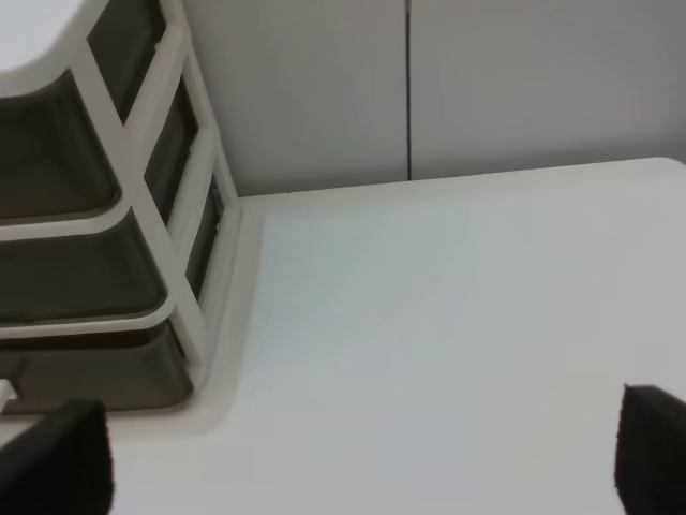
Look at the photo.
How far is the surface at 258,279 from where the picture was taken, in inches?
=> The surface at 258,279 sits about 22.8 in away.
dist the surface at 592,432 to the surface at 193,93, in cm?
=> approx 40.5 cm
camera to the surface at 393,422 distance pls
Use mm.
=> It's 469 mm away.
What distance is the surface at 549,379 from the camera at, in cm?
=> 48.2 cm from the camera.
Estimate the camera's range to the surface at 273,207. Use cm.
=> I'd say 64.6 cm.
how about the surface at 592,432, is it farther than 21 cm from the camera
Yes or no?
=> yes
